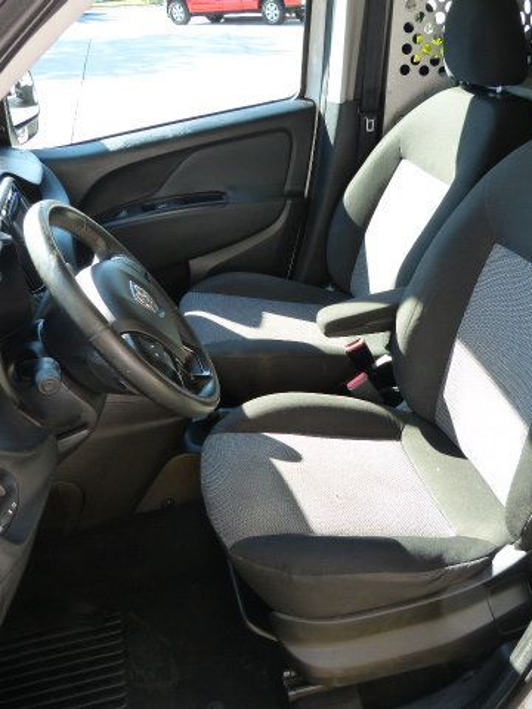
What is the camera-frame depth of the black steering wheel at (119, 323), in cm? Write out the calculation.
Opposite edges: (33, 203), (206, 415)
Real span across the view ≈ 39.4 cm
Span in the image = √((206 − 33)² + (415 − 203)²) = 274 px
Focal length ≈ 680 px
Distance = focal length × real span ÷ span in the image = 680 × 39.4 ÷ 274 = 97.8 cm
